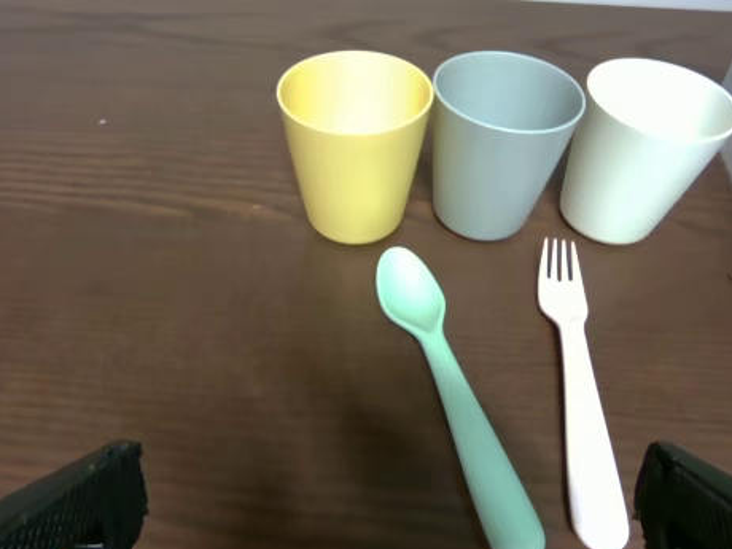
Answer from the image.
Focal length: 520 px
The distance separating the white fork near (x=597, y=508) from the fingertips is 14.7 centimeters.
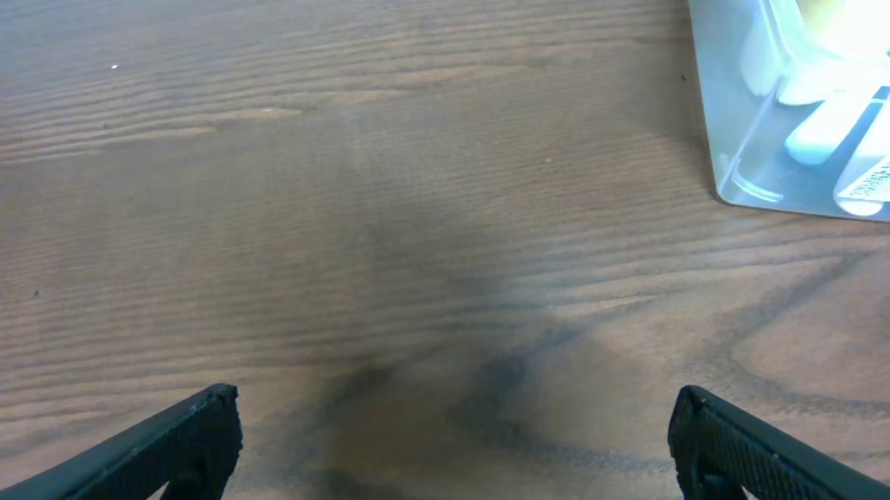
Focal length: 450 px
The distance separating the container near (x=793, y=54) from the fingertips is 18.3 centimeters.
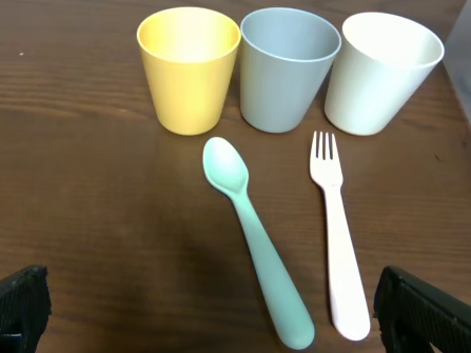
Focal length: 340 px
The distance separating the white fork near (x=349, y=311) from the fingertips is 14.7 centimeters.
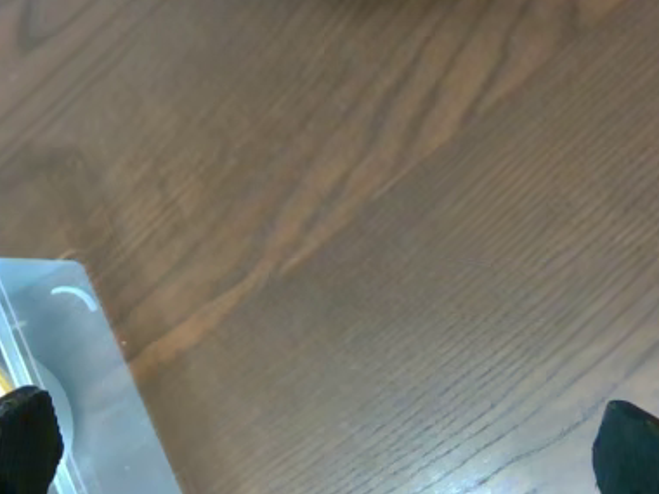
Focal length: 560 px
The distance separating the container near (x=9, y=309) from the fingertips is 27.1 centimeters.
